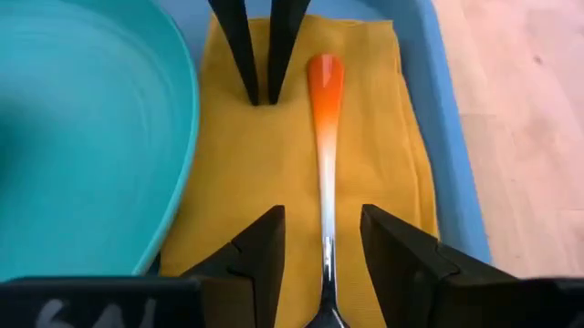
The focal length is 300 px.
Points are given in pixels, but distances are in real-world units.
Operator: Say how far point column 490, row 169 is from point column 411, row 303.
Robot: Around 12.4 cm.
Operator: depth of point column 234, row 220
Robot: Close to 13.0 cm.
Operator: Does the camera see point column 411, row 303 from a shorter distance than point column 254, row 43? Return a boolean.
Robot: True
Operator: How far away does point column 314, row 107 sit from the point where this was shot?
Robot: Close to 16.1 cm.
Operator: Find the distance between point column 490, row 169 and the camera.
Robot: 15.9 cm, roughly.
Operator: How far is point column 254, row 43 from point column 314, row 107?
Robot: approx 5.9 cm
